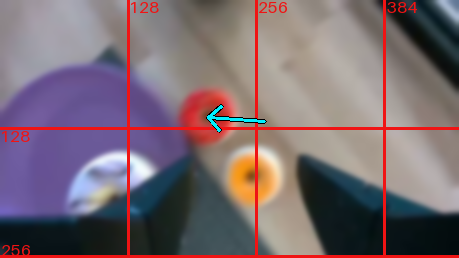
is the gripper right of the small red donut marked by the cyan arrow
Yes
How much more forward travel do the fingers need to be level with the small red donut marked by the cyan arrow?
Approximately 9.4 cm
